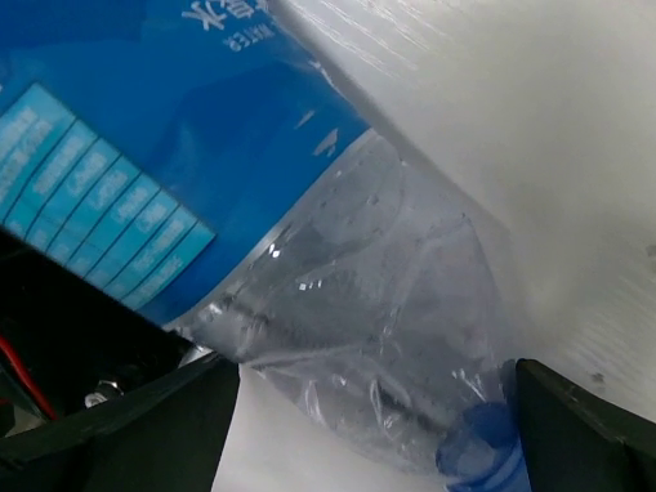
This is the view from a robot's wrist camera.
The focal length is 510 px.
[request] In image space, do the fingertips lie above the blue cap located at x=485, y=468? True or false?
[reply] True.
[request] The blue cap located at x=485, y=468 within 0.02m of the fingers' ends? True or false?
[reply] False.
